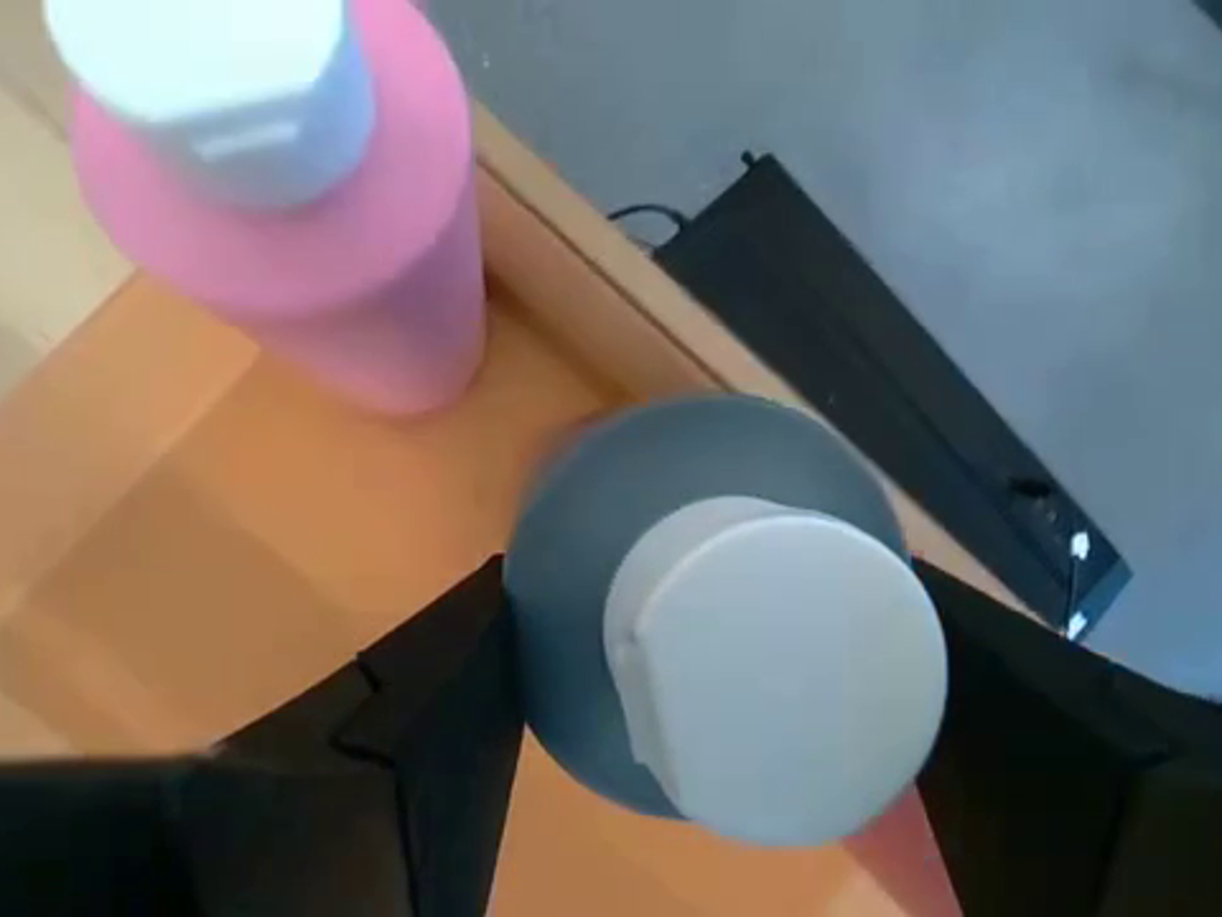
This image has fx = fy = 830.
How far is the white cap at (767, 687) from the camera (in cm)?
6.8
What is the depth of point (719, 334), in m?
0.249
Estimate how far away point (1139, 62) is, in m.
1.268
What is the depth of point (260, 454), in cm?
23.2
